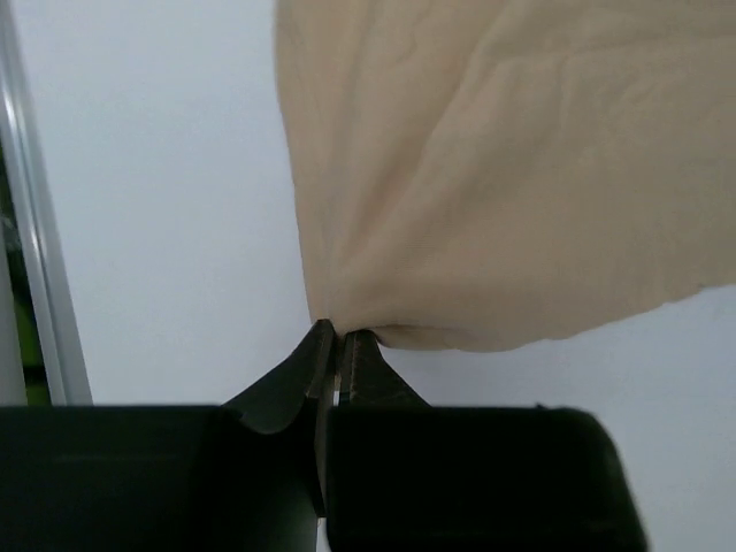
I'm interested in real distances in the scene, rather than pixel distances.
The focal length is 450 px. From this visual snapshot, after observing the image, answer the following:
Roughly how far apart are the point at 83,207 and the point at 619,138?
0.355m

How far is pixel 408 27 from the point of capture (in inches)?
9.00

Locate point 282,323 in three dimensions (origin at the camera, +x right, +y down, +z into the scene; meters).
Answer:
(-0.056, 0.030, 0.315)

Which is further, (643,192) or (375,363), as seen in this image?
(643,192)

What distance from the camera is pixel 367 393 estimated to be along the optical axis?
0.086 m

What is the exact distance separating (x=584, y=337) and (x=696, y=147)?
0.385 feet

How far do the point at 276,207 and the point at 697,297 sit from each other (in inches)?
10.25

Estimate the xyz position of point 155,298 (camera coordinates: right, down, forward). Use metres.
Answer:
(-0.153, 0.013, 0.333)

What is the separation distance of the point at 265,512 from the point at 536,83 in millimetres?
224

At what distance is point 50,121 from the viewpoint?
0.331 meters

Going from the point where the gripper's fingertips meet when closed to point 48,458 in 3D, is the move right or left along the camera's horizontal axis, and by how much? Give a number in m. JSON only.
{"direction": "left", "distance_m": 0.017}

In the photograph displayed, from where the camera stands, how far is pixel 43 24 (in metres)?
0.321

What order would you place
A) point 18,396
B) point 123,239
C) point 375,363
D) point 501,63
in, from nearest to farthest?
point 375,363 < point 501,63 < point 123,239 < point 18,396

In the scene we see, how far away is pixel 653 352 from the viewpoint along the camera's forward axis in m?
0.269

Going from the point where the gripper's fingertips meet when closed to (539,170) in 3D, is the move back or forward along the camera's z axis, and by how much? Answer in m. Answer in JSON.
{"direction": "forward", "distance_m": 0.071}

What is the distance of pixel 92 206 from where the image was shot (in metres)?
0.334

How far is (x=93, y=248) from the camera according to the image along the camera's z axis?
33.9 cm

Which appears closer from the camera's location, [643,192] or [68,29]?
[643,192]

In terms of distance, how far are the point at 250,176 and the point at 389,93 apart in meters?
0.121

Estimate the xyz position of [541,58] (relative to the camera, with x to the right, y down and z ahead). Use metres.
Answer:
(0.085, -0.107, 0.215)

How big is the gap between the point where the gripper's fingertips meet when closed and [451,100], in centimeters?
13.8

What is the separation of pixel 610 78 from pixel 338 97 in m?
0.134

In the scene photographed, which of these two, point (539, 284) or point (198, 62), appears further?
point (198, 62)

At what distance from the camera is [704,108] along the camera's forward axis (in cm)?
21.4

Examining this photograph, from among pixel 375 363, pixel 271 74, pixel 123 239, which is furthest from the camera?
pixel 123 239

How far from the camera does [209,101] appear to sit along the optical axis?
30.2 cm

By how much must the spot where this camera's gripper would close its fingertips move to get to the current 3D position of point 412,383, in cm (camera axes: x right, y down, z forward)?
(3.9, 5.2, 15.4)
